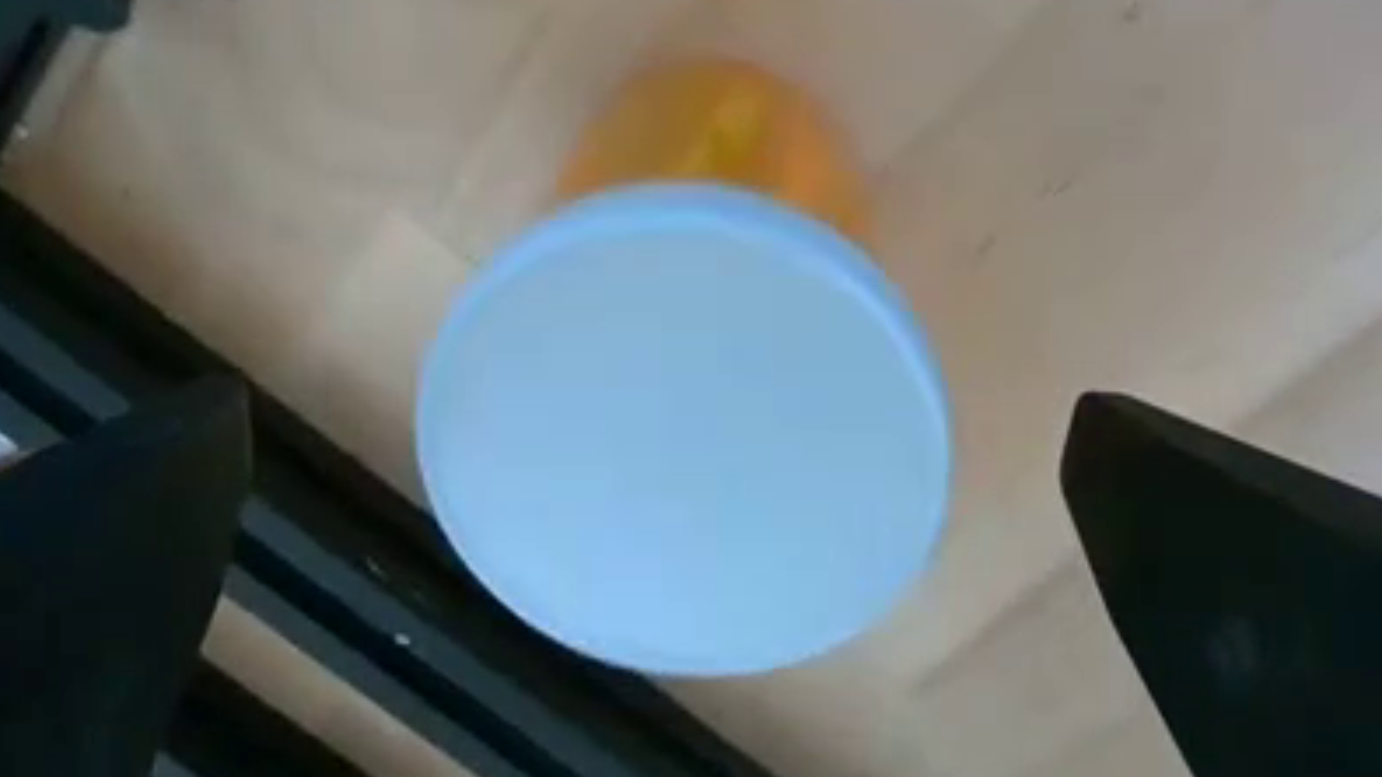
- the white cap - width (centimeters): 4.4
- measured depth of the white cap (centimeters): 9.3
